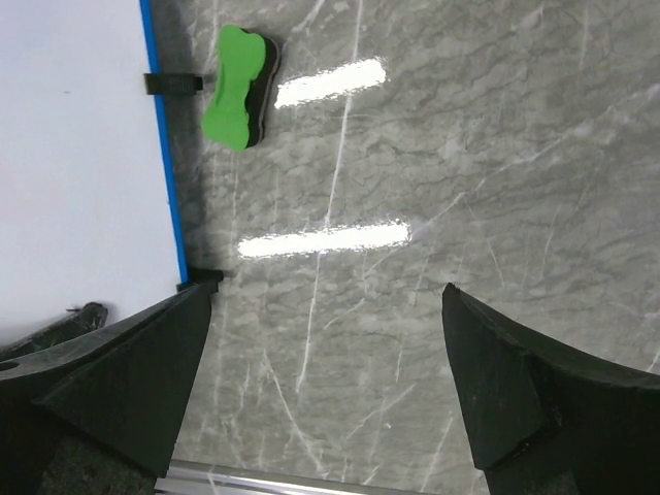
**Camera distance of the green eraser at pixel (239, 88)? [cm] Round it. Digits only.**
26

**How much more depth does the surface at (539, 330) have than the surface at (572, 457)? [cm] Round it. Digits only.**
20

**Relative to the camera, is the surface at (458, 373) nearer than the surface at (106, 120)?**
yes

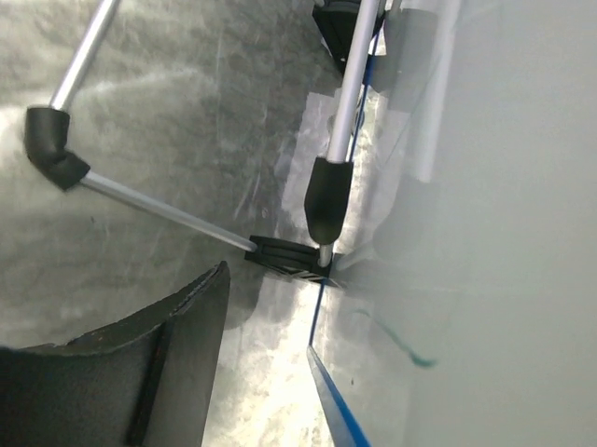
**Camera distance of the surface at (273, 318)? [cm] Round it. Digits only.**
21

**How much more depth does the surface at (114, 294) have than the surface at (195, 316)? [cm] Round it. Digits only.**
3

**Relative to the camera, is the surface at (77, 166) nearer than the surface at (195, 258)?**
yes

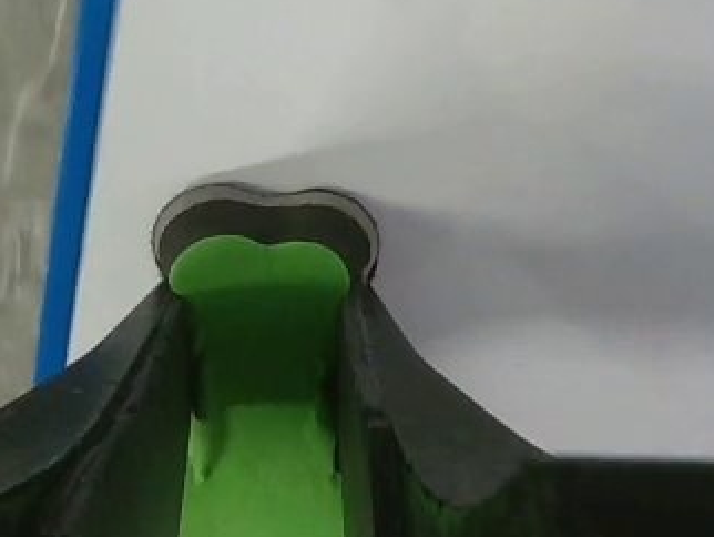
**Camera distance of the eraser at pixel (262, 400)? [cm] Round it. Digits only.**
14

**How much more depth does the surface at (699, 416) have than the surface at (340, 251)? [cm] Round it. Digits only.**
3

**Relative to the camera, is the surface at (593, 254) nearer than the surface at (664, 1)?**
no

